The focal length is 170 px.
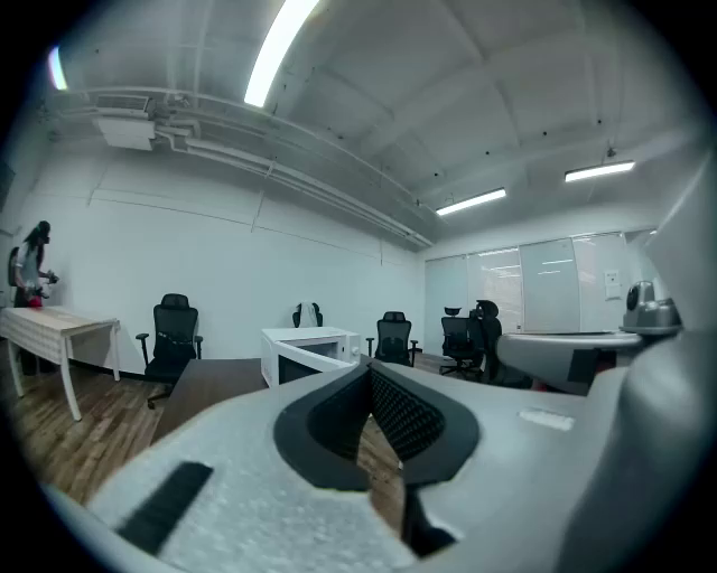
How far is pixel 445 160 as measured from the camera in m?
2.39

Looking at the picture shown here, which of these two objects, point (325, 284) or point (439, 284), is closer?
point (325, 284)

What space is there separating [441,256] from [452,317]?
61.70 inches

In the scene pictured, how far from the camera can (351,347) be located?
801mm

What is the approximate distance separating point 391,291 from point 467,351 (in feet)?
6.17

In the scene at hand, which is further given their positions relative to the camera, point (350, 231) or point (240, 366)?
point (350, 231)

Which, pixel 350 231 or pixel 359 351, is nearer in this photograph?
pixel 359 351

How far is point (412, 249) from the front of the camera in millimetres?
4272

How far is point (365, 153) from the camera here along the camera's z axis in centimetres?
243.0

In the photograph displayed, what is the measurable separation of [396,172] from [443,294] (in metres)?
2.75

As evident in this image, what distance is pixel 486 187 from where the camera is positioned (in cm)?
259.5

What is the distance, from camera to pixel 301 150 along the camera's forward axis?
1.82 metres

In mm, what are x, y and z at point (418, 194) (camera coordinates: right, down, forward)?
(1140, -1837, 3101)

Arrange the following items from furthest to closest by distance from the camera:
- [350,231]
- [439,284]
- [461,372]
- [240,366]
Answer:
[439,284] → [350,231] → [461,372] → [240,366]

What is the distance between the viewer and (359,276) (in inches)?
119.65

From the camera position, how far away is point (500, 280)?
8.918 ft

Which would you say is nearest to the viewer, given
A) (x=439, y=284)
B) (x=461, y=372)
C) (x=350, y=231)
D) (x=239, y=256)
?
(x=239, y=256)

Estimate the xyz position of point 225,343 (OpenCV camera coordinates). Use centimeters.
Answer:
(-164.2, 70.7, 165.8)

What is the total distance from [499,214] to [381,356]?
3566 mm

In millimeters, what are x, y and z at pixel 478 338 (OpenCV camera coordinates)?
(1609, 747, 2007)

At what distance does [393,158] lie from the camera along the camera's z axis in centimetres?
256.0

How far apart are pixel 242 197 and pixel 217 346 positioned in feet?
6.39

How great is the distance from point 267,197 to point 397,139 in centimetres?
218.0
